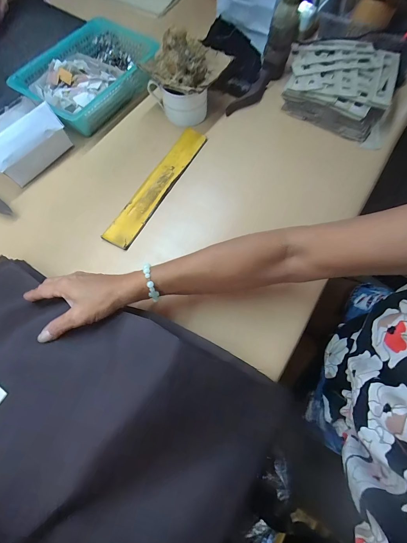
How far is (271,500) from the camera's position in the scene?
617 mm

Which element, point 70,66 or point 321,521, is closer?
point 70,66

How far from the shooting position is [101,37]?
489 millimetres

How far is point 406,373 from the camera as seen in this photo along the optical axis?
223 millimetres

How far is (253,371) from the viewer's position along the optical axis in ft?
0.94

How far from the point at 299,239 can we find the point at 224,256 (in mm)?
85

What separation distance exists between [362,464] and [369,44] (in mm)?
684

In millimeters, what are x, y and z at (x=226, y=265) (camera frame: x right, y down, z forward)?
(27, -6, 281)

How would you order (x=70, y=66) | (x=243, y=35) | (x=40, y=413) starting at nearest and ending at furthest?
(x=40, y=413)
(x=70, y=66)
(x=243, y=35)

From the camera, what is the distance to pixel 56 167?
44.1 centimetres

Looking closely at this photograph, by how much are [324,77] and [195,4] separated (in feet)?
2.00

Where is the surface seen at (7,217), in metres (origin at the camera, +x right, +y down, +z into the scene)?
(-0.323, -0.088, 0.403)

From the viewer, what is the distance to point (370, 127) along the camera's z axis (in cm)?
44.7

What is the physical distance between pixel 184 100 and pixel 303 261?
370 mm

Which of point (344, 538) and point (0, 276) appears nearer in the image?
point (0, 276)

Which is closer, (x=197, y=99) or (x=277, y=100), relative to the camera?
(x=197, y=99)

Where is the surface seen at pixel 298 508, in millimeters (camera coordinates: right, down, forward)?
(268, 668, 659)

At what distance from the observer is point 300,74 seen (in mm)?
458

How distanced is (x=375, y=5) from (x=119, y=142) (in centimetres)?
56.1

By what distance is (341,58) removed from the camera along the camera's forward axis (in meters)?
0.46

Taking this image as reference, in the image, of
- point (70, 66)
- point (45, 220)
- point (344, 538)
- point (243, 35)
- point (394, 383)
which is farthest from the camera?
point (344, 538)

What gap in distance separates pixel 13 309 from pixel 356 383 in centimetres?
42.7

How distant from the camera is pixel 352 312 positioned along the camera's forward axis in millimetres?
460
